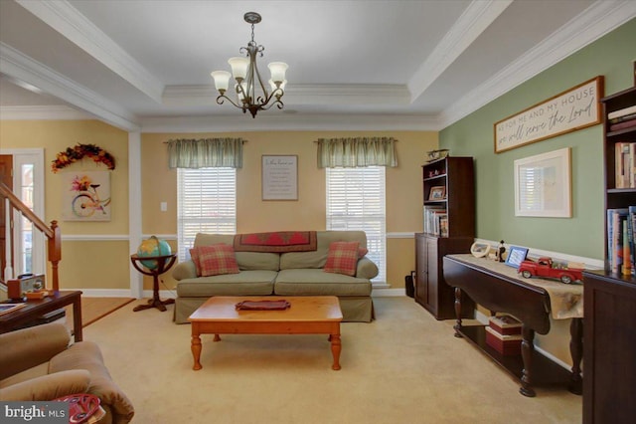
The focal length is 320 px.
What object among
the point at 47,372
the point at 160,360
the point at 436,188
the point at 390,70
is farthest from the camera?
the point at 436,188

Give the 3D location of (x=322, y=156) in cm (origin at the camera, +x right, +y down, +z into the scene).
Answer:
(6, -77, 447)

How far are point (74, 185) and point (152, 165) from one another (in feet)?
3.67

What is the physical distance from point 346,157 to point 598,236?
9.54 feet

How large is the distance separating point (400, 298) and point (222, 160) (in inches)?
123

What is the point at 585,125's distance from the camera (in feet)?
7.25

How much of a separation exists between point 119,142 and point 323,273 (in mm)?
3448

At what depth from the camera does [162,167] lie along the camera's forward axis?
4.55m

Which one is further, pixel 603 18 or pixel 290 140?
pixel 290 140

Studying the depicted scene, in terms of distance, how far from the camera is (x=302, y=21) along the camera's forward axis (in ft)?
8.46

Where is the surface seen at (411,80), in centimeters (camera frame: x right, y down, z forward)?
(111, -155, 377)

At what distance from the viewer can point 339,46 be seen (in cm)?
297

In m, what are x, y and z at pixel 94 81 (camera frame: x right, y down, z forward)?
(-2.21, -1.30, 3.17)

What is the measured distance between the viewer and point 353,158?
4.45 metres

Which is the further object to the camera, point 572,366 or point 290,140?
point 290,140

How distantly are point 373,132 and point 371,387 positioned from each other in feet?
10.9

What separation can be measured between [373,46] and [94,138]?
403cm

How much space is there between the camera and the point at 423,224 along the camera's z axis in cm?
448

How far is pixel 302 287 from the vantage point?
3.49 metres

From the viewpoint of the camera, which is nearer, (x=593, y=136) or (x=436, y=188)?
(x=593, y=136)

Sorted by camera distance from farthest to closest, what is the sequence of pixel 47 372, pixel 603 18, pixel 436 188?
pixel 436 188, pixel 603 18, pixel 47 372

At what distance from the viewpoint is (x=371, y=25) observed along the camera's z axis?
8.68ft

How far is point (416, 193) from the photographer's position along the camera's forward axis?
4586 mm
